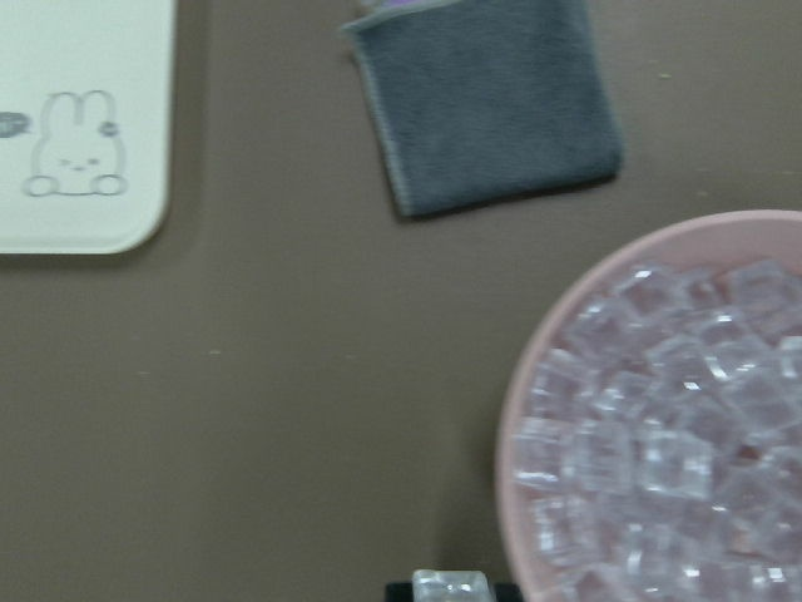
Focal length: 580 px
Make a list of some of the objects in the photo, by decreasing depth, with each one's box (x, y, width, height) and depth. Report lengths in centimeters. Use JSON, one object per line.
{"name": "white tray", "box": [0, 0, 175, 253], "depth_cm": 34.2}
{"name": "gray cloth", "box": [343, 0, 279, 216], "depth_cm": 31.6}
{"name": "pink bowl", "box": [496, 211, 306, 391], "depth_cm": 22.3}

